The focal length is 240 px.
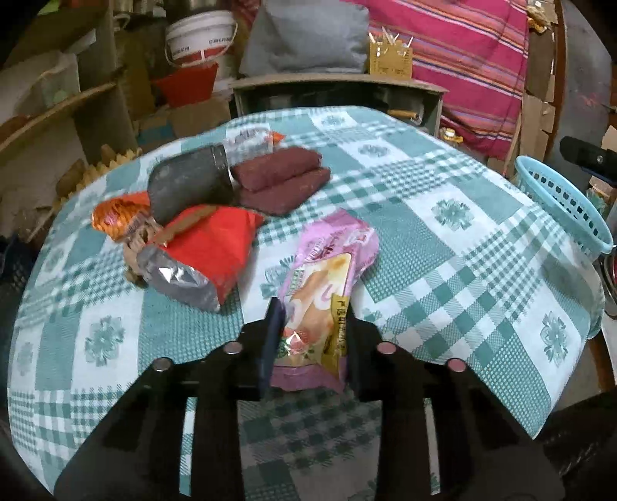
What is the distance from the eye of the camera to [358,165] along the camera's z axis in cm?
27.0

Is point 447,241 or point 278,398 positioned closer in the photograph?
point 278,398

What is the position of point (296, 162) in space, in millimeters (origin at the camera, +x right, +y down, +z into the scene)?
(-12, -82, 227)

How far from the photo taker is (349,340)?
0.08m

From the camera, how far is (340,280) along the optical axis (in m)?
0.11

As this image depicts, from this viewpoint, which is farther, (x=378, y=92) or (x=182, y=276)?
(x=378, y=92)

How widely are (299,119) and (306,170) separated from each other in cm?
24.2

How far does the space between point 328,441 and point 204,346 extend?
88 millimetres

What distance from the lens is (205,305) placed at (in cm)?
13.1

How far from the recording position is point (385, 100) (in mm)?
834

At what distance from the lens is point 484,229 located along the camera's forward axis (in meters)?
0.18

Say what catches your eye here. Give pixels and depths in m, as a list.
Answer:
- pink snack wrapper [328, 269]: 0.121 m
- orange wrapper [115, 217]: 0.189 m
- folded maroon cloth [281, 179]: 0.216 m
- dark cup [192, 185]: 0.175 m
- red foil bag [208, 251]: 0.136 m

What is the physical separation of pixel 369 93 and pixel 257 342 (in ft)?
3.50

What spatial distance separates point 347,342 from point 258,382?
37 millimetres

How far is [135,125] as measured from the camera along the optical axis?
1.823ft

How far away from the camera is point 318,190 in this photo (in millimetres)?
232

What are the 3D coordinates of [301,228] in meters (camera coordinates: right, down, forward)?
(-0.005, -0.014, 0.194)
